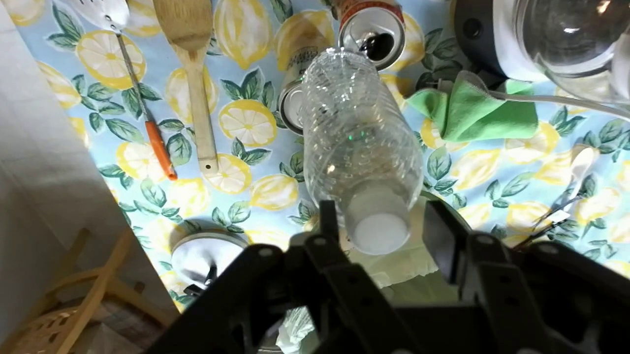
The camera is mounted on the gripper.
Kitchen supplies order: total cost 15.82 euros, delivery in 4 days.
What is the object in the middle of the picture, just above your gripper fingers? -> A clear plastic bottle
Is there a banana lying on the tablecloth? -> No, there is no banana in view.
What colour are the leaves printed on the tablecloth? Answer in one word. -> Green
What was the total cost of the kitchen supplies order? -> 15.82 euros
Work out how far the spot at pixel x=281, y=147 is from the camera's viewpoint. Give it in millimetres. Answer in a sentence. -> The distance from the camera to the spot at pixel x=281, y=147 comes out to 533 millimetres.
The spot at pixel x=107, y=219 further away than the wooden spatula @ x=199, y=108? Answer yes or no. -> yes
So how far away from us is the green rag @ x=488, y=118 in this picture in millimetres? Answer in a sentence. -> The green rag @ x=488, y=118 appears at a camera distance of 475 millimetres.
